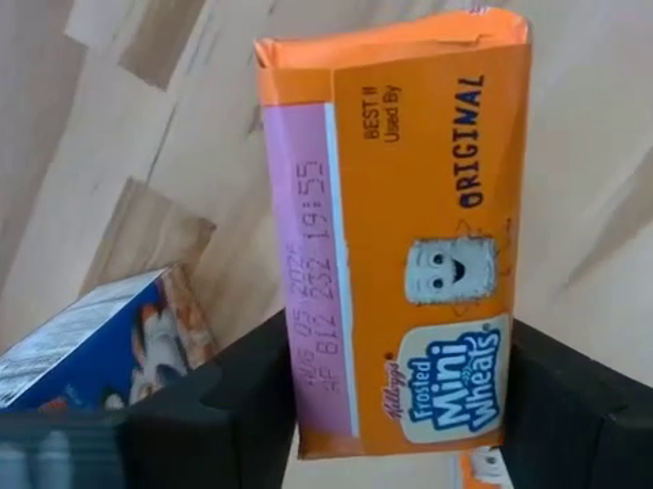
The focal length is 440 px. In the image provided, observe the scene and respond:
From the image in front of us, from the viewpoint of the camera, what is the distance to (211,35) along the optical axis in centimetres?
17.7

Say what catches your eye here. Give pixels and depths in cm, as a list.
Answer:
- orange cereal box (391, 232): 6.3 cm

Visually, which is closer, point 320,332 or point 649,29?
point 320,332

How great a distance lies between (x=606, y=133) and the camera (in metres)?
0.173

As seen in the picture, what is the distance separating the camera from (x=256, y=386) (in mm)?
67

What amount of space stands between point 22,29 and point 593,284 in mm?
266

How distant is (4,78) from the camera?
190 mm

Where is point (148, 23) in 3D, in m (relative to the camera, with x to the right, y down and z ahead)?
(-0.070, -0.087, 0.177)

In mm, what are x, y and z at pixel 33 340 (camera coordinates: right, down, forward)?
(-101, 33, 157)

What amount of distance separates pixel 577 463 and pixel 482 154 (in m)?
0.047

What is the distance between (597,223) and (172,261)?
0.635ft

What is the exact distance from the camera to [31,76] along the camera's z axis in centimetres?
18.9

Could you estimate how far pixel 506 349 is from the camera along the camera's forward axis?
0.070 metres

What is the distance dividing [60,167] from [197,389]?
176 millimetres

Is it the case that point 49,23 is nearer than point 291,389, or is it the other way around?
point 291,389

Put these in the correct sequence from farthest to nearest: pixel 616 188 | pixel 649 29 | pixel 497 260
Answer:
pixel 616 188
pixel 649 29
pixel 497 260

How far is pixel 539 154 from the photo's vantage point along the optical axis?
0.179m

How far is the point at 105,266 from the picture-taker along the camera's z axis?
0.705 feet
